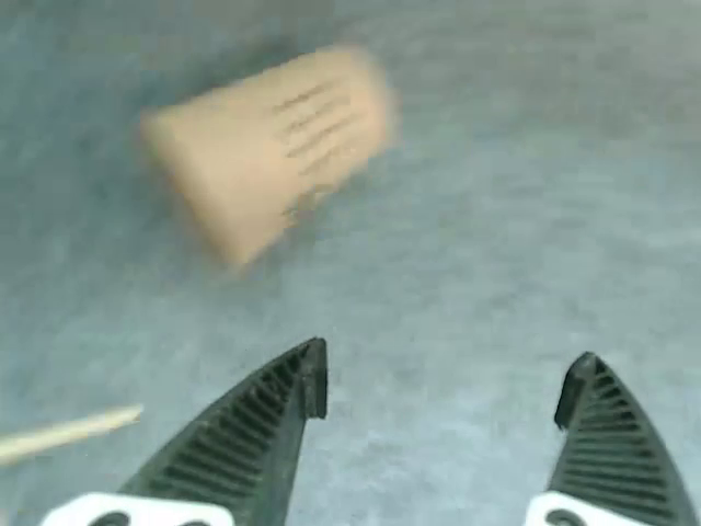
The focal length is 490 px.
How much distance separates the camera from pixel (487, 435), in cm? About 25.5 cm
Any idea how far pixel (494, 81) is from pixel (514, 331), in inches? About 5.6 in
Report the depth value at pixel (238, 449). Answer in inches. About 3.5 in
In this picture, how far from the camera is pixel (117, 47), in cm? About 25.4 cm
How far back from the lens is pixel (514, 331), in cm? About 26.5 cm
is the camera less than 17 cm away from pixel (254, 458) Yep
